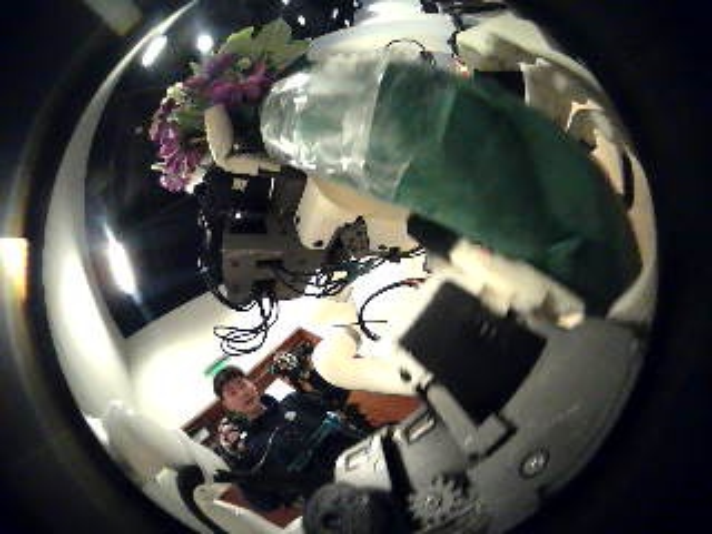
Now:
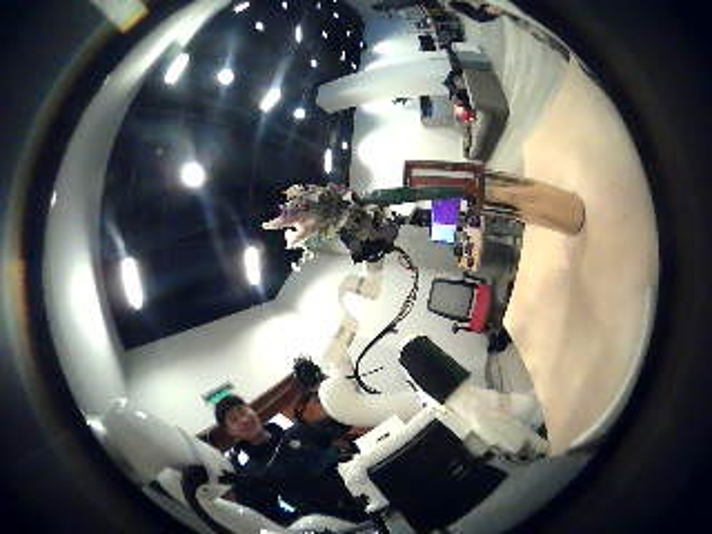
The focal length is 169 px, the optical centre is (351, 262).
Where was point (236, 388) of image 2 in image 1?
[234, 358]
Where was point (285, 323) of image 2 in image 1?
hidden
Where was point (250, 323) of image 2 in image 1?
hidden
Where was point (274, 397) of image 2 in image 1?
[272, 363]
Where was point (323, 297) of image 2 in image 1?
hidden
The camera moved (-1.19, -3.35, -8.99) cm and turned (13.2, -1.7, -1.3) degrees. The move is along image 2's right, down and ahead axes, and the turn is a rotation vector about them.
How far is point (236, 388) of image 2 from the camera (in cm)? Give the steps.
In image 1: (234, 358)
Lens distortion: too large to triangulate
Depth by eye ≈ 106.4 cm
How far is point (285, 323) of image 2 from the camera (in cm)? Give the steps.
In image 1: hidden, so can't triangulate
Depth by eye ≈ 200.8 cm
